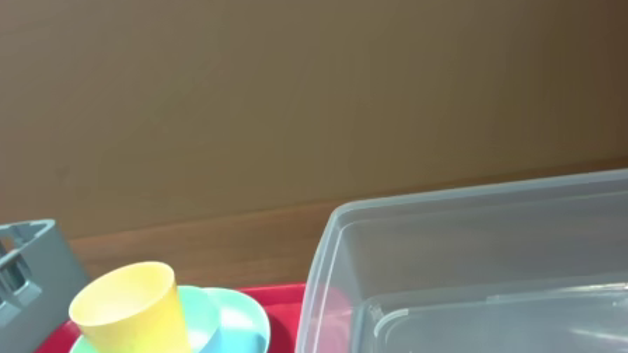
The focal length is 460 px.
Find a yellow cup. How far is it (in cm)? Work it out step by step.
Position in the image: (128, 317)
Endpoints: (93, 345), (179, 301)
Size in the image = √((179 - 93)² + (345 - 301)²) = 97 px
True size ≈ 6.3 cm
Distance = focal length · true size / size in the image = 460 · 6.3 / 97 = 29.9 cm
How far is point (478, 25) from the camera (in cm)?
52.3
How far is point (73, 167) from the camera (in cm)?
65.1
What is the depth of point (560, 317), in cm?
34.2
